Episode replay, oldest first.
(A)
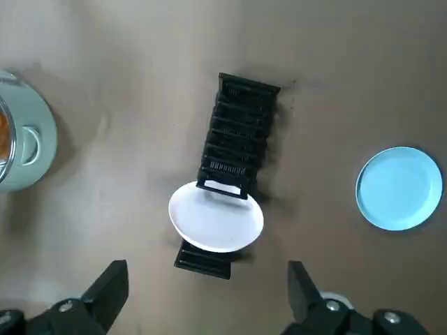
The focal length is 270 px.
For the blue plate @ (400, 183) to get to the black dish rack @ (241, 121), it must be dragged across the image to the left.
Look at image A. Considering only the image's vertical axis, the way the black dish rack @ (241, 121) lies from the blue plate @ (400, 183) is up.
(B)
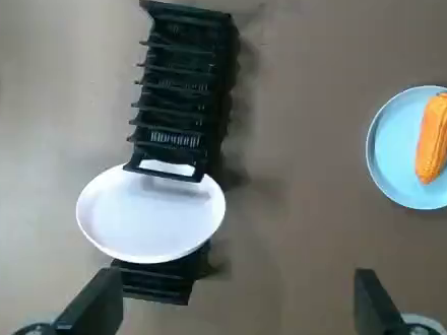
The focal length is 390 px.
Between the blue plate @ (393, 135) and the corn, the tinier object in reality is the corn.
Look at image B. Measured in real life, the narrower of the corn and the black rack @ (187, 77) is the corn.
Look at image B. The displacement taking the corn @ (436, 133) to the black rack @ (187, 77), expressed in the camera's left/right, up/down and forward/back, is 351 millimetres left, 79 millimetres up and 0 millimetres back.
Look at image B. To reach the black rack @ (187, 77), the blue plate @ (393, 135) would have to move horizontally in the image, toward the left.
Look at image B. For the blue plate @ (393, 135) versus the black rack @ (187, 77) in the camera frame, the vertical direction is down.
